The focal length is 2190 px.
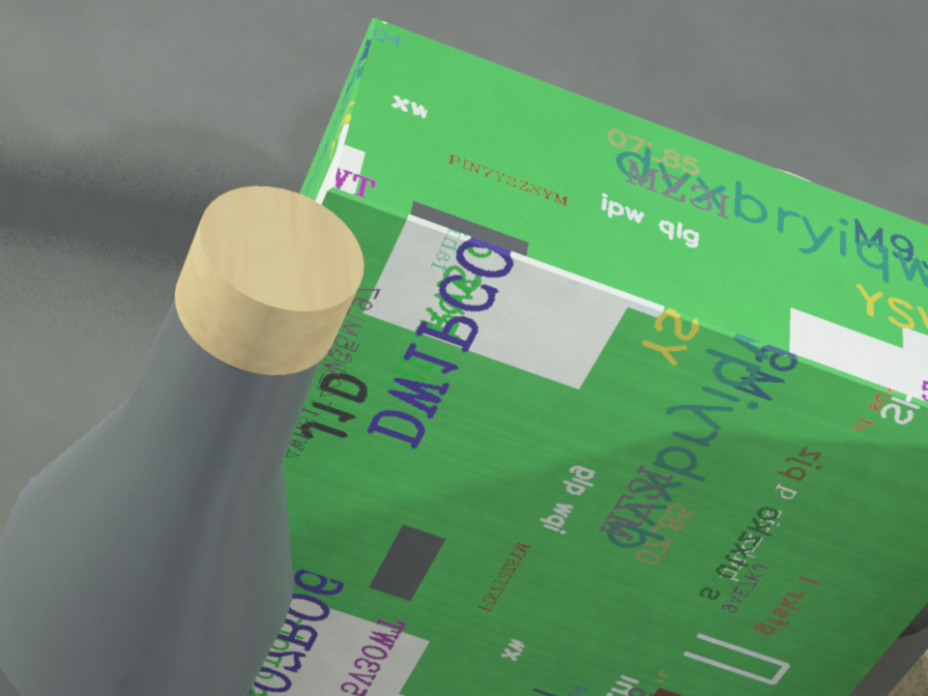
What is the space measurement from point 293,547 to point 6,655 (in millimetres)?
92

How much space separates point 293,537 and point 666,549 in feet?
0.29

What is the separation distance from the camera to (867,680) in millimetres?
688

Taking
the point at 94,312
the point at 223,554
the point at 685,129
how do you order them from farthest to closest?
the point at 685,129, the point at 94,312, the point at 223,554

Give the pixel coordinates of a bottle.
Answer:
(184, 476)

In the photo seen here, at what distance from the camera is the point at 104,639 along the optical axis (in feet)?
1.39

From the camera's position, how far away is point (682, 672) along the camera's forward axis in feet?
1.74

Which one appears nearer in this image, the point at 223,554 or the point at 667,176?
the point at 223,554

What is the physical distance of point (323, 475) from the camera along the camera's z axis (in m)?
0.50

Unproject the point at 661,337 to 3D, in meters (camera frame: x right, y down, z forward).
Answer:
(0.041, -0.002, 0.455)

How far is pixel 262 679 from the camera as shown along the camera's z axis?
1.811 feet

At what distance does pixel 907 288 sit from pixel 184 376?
0.573ft

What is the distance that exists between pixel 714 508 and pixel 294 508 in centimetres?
9.7

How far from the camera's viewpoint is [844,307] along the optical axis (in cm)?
47.1

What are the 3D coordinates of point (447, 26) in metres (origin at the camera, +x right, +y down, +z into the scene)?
(-0.006, -0.123, 0.840)

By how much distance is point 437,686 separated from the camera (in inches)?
21.47

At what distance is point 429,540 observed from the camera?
508 millimetres

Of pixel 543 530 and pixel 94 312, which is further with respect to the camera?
pixel 94 312
